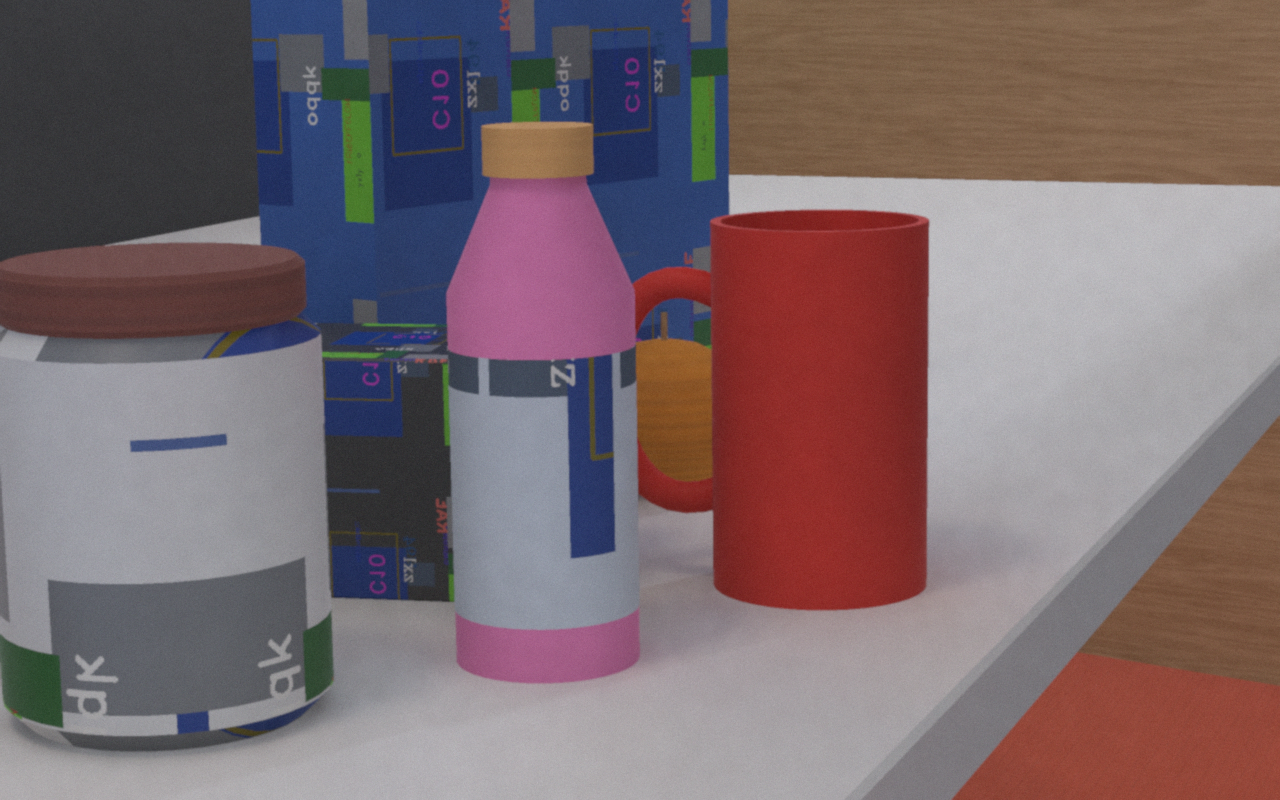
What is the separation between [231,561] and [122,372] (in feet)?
0.177

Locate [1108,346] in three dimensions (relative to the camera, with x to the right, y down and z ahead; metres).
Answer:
(0.234, -0.027, 1.213)

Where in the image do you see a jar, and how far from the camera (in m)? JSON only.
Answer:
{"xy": [161, 495], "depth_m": 0.586}

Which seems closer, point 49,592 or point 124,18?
point 49,592

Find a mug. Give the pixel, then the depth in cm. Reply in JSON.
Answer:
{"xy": [811, 406], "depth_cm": 71.5}

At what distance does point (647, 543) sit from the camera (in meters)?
0.813

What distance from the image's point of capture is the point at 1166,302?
136.5 cm

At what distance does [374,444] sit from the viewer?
28.97 inches

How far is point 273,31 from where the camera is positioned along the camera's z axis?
82.6cm

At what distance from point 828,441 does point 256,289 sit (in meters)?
0.196

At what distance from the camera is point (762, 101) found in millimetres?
3889

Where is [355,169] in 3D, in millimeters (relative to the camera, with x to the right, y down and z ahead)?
(-95, -77, 812)

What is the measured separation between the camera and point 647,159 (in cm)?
92.4

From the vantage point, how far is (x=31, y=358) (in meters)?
0.586

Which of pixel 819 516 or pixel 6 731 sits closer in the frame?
pixel 6 731

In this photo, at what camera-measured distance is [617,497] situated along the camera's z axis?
65.6 centimetres

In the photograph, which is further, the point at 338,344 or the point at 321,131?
the point at 321,131

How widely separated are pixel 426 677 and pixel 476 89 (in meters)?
0.258

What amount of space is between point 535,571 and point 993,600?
0.523 feet
